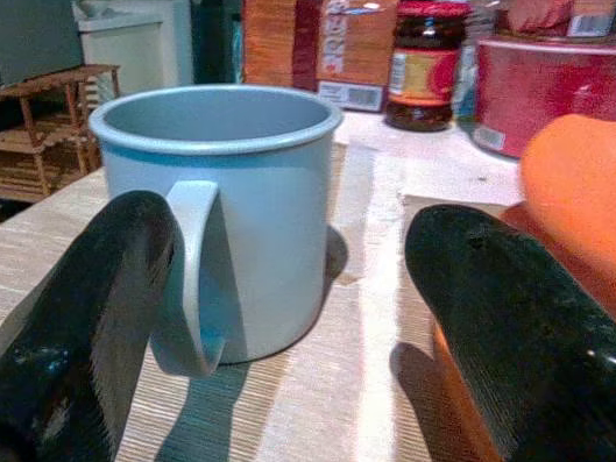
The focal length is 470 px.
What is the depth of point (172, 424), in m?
0.143
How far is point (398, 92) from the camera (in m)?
0.416
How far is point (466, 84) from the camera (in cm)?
41.5
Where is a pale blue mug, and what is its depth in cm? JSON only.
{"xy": [236, 156], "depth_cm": 12.5}
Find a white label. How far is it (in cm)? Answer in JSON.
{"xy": [351, 96], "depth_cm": 46.4}
